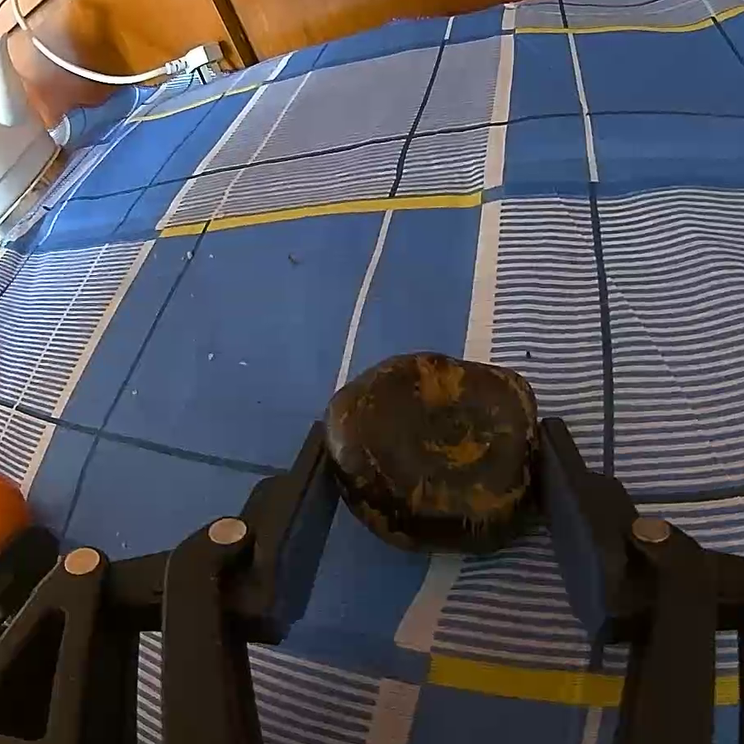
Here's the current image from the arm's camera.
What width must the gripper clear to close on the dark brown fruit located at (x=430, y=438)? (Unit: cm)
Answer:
about 4.4cm
